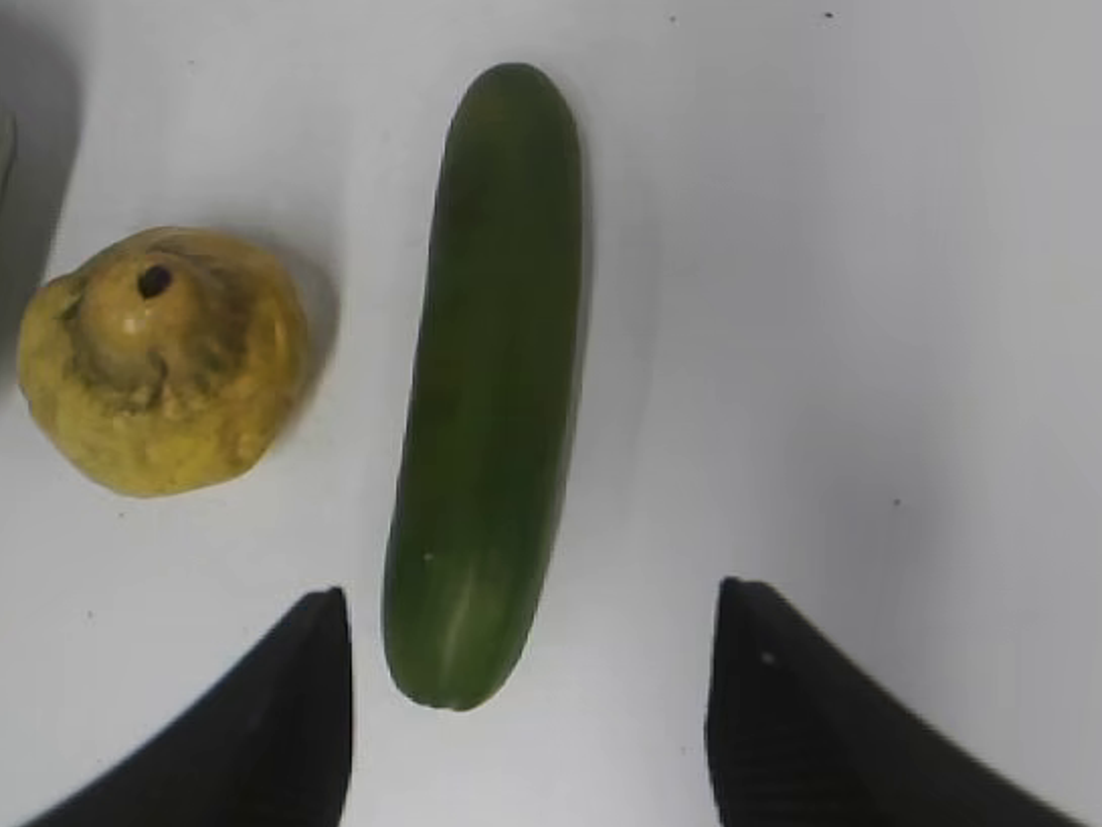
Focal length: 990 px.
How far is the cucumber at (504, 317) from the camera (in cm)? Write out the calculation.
Actual size ~ 17.3 cm
Edges: (451, 708), (539, 69)
Size in pixels = sqrt((539 - 451)**2 + (708 - 69)**2) = 645 px
Distance = focal length * actual size / size in pixels = 990 * 17.3 / 645 = 26.6 cm
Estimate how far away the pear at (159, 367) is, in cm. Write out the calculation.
Actual size ~ 7.2 cm
Edges: (38, 428), (301, 297)
Size in pixels = sqrt((301 - 38)**2 + (428 - 297)**2) = 294 px
Distance = focal length * actual size / size in pixels = 990 * 7.2 / 294 = 24.2 cm
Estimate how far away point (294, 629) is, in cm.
10.2
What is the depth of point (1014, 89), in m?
0.292
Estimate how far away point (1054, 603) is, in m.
0.273
